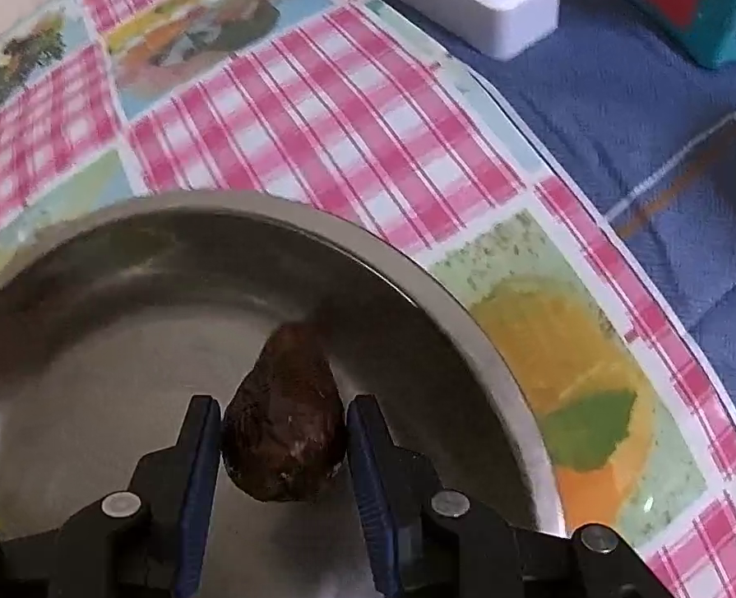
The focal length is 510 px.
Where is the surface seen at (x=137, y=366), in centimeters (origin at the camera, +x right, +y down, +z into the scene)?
(-8.1, 2.5, 16.6)

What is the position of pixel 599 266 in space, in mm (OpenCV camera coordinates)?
(78, -10, 156)

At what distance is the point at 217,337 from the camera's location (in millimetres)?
165

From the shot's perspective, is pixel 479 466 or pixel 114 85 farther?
pixel 114 85

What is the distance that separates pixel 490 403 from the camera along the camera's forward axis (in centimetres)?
11.6

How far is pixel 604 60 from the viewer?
0.607 ft

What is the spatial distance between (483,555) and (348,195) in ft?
0.43

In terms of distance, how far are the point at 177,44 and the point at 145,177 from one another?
0.288 feet

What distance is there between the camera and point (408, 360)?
0.14 metres

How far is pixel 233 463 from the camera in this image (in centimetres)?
11.2

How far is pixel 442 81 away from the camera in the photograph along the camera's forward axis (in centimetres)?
18.2

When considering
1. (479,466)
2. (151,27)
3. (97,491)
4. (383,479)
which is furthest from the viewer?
(151,27)

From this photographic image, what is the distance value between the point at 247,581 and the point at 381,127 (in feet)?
0.54

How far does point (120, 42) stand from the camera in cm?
24.7

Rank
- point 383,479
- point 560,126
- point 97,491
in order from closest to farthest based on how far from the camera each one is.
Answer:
point 383,479 < point 97,491 < point 560,126

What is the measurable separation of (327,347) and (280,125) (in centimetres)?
9.1

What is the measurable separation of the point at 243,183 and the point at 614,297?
13.7cm

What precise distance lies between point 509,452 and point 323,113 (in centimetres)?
13.9

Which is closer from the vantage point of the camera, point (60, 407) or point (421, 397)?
point (421, 397)

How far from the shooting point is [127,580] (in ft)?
0.20

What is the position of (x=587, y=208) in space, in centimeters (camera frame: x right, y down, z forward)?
(7.8, -3.0, 16.3)

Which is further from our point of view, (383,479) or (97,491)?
(97,491)

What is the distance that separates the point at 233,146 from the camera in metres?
0.19
